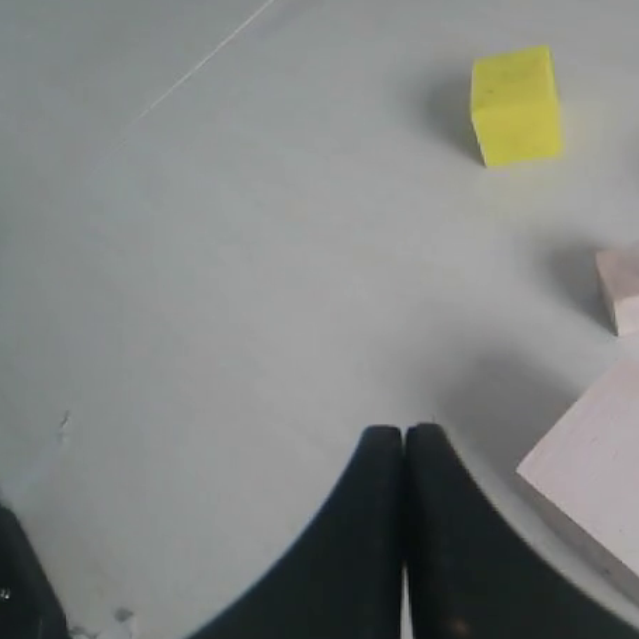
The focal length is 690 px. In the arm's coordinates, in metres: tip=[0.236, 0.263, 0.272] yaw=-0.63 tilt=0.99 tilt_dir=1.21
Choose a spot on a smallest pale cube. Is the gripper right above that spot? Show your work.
Smallest pale cube: pixel (636, 288)
Spot straight below the gripper: below the picture
Error right in the picture ≈ 0.054 m
Error up in the picture ≈ 0.191 m
Picture right, in the arm's axes = (cos(yaw), sin(yaw)) = (cos(-0.63), sin(-0.63)) = (0.808, -0.589)
Picture up, in the arm's axes = (-sin(yaw), cos(yaw)) = (0.589, 0.808)
Move = error right * picture right + error up * picture up = 0.054 * (0.808, -0.589) + 0.191 * (0.589, 0.808) = (0.156, 0.123) m
Goal = tip + move = (0.236, 0.263) + (0.156, 0.123) = (0.392, 0.386) m
Length of the move = sqrt(0.156^2 + 0.123^2) = 0.199 m
Lined up (within 0.02 m)? 0.199 >= 0.02, so no
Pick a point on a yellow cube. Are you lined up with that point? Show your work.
Yellow cube: pixel (517, 104)
Spot straight below the gripper: below the picture
Error right in the picture ≈ -0.002 m
Error up in the picture ≈ 0.362 m
Picture right, in the arm's axes = (cos(yaw), sin(yaw)) = (cos(-0.63), sin(-0.63)) = (0.808, -0.589)
Picture up, in the arm's axes = (-sin(yaw), cos(yaw)) = (0.589, 0.808)
Move = error right * picture right + error up * picture up = -0.002 * (0.808, -0.589) + 0.362 * (0.589, 0.808) = (0.212, 0.294) m
Goal = tip + move = (0.236, 0.263) + (0.212, 0.294) = (0.448, 0.557) m
Length of the move = sqrt(0.212^2 + 0.294^2) = 0.362 m
Lined up (within 0.02 m)? 0.362 >= 0.02, so no
